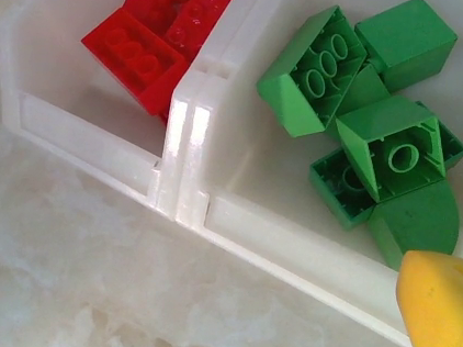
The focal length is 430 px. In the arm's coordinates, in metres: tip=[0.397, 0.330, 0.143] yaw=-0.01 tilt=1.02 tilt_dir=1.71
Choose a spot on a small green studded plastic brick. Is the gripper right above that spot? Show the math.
Small green studded plastic brick: at (304, 87)
Spot straight below the gripper: (255, 327)
Offset right in the picture ~ 0.034 m
Offset up in the picture ~ 0.089 m
Picture right, in the arm's axes = (cos(yaw), sin(yaw)) = (cos(-0.01), sin(-0.01)) = (1.000, -0.010)
Picture up, in the arm's axes = (-sin(yaw), cos(yaw)) = (0.010, 1.000)
Move = offset right * picture right + offset up * picture up = 0.034 * (1.000, -0.010) + 0.089 * (0.010, 1.000) = (0.035, 0.089) m
Target = tip + move = (0.397, 0.330) + (0.035, 0.089) = (0.432, 0.419) m
Distance to move = sqrt(0.035**2 + 0.089**2) = 0.096 m
Lined up (within 0.02 m)? 0.096 >= 0.02, so no
